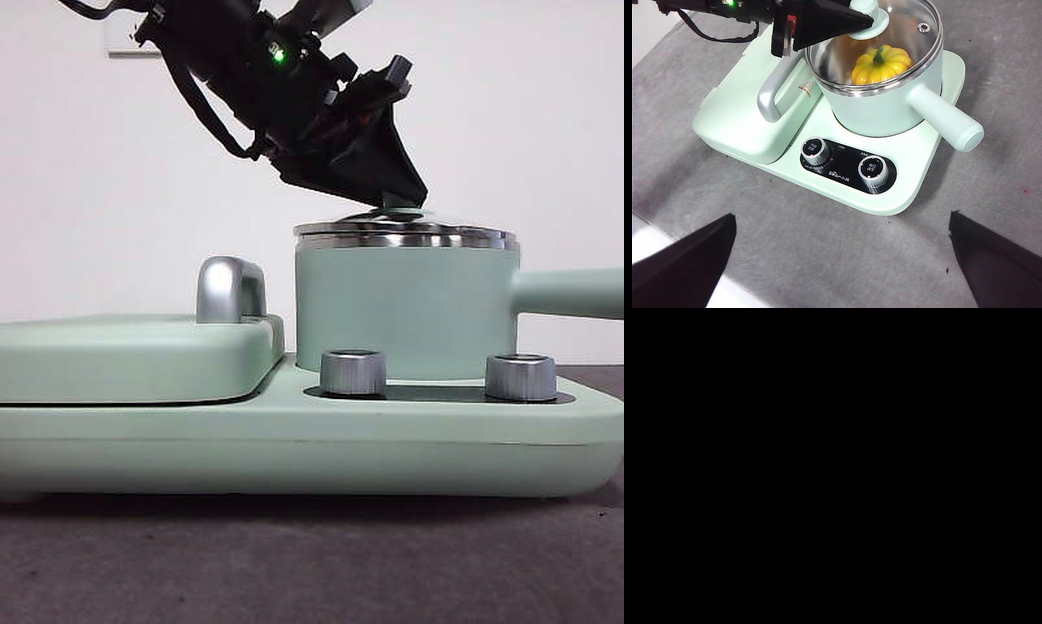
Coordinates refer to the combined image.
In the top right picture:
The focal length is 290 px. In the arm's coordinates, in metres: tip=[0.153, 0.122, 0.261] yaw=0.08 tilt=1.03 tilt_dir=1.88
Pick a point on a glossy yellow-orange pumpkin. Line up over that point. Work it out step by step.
Glossy yellow-orange pumpkin: at (882, 64)
Going straight down, the gripper lands at: (919, 306)
Gap right in the image ≈ 0.006 m, after correcting for the viewing angle (in raw pixels, the point is left of the landing spot)
Gap up in the image ≈ 0.251 m
Image right, in the arm's axes = (cos(yaw), sin(yaw)) = (cos(0.08), sin(0.08)) = (0.997, 0.080)
Image up, in the arm's axes = (-sin(yaw), cos(yaw)) = (-0.080, 0.997)
Move = gap right × image right + gap up × image up = 0.006 × (0.997, 0.080) + 0.251 × (-0.080, 0.997) = (-0.014, 0.251) m
New position = tip + move = (0.153, 0.122) + (-0.014, 0.251) = (0.139, 0.373) m
Length of the move = √((-0.014)² + 0.251²) = 0.251 m
Lined up to begin with (within 0.02 m)? 0.251 ≥ 0.02, so no
